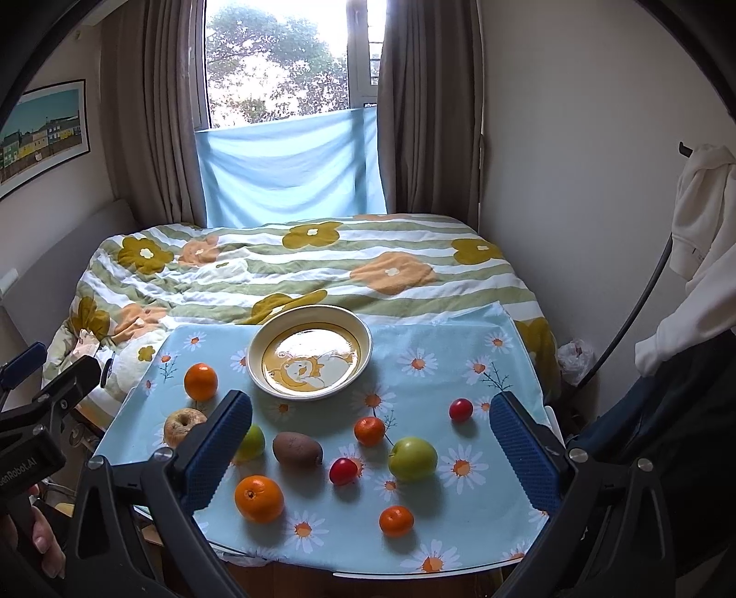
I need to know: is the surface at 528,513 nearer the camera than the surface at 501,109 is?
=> Yes.
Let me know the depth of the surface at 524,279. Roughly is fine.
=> Around 110cm.
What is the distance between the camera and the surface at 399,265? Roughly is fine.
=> Around 100cm.
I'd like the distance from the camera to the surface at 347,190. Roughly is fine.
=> Around 158cm.
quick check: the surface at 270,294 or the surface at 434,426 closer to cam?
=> The surface at 434,426.
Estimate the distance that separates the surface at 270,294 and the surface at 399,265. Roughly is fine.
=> Around 46cm.
